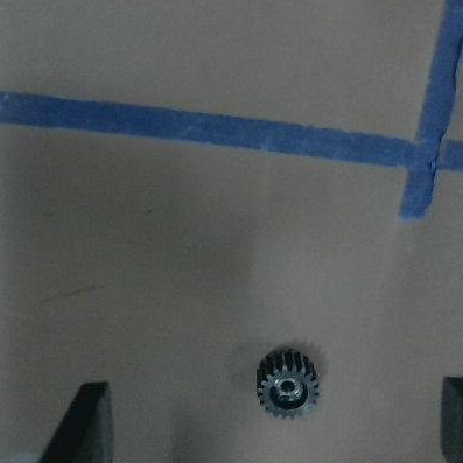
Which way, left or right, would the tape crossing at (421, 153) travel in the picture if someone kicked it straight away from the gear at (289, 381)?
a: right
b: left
a
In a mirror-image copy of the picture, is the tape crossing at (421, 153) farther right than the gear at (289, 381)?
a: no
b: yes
a
